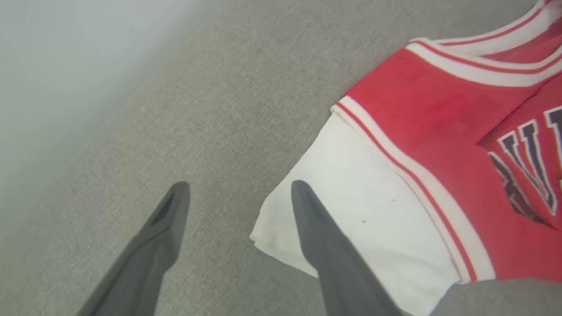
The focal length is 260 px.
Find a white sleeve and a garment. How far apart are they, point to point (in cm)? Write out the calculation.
White sleeve: at (369, 200), depth ≈ 19.4 cm
Garment: at (442, 166), depth ≈ 17.9 cm
Gap across the image ≈ 5.3 cm
Depth gap = 19.4 - 17.9 = 1.5 cm
Distance = √(gap across the image² + depth gap²) = √(5.3² + 1.5²) = 5.5 cm
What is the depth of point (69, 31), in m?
0.294
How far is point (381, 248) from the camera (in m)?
0.184
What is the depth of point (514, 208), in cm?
16.1
